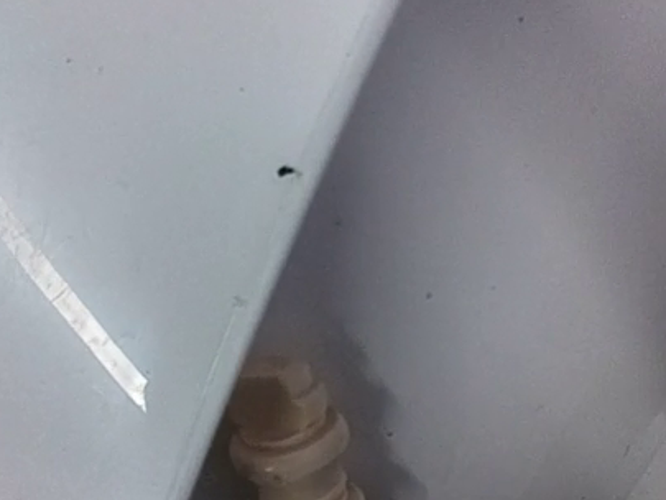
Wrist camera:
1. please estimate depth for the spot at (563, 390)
84 millimeters
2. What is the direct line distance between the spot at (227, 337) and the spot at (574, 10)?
70 millimeters
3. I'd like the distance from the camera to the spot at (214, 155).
74 millimeters
